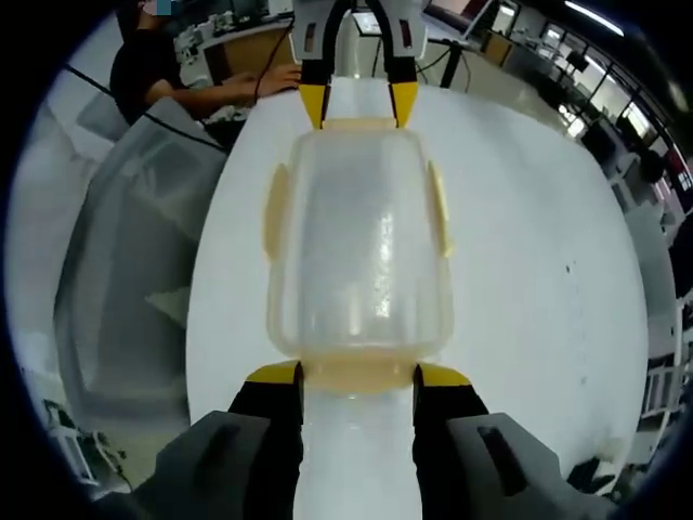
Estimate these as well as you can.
[request] How far does the end latch @ <357, 372> lie from the point of view of this shot, in cm?
[reply] 11.2
[request] Work out how far pixel <261, 132> is from the camera's viewpoint. Answer in cm.
[reply] 33.9
[request] If I'm looking through this camera, how far away is pixel <378, 436>, in cm?
[reply] 19.5
